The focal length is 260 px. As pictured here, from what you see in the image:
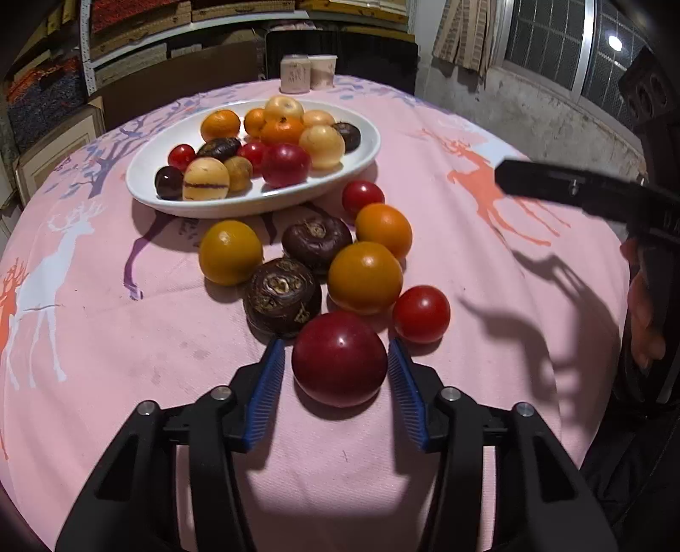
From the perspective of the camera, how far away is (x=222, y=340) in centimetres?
12.6

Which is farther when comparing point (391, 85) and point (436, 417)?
point (391, 85)

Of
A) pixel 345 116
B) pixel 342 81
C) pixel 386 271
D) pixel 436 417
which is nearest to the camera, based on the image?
pixel 436 417

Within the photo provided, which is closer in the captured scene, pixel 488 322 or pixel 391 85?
pixel 488 322

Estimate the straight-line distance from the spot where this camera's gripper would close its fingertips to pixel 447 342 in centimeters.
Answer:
6.1

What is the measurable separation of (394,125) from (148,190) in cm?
33.0

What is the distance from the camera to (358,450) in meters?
0.095

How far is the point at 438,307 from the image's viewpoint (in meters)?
0.117

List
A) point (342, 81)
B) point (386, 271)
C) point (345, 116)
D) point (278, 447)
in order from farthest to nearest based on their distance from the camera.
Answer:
point (342, 81), point (345, 116), point (386, 271), point (278, 447)

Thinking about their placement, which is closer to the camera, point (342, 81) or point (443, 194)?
point (443, 194)

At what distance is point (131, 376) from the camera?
0.104m

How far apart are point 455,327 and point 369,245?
0.226 feet

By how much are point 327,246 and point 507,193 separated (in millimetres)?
100

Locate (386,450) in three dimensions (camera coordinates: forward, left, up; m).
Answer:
(0.095, -0.022, -0.075)

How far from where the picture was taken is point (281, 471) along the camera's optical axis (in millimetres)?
87

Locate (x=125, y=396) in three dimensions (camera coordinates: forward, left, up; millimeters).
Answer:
(96, 114, -63)

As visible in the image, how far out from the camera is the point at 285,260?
137mm

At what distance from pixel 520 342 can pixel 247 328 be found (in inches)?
6.29

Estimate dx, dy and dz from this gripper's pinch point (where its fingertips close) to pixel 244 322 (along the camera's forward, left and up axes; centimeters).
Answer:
(0.3, 4.9, 1.2)

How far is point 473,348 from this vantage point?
0.128m

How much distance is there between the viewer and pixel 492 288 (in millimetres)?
153

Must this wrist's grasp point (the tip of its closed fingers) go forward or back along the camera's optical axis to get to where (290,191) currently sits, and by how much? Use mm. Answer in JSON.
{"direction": "forward", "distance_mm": 22}

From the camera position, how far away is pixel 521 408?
0.061 metres

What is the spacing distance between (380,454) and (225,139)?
10.65 inches

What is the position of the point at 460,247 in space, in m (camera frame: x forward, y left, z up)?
(0.177, -0.091, 0.024)

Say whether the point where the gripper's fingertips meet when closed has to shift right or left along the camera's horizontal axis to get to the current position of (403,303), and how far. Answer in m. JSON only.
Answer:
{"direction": "right", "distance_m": 0.032}

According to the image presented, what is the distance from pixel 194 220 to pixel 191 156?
0.079 m
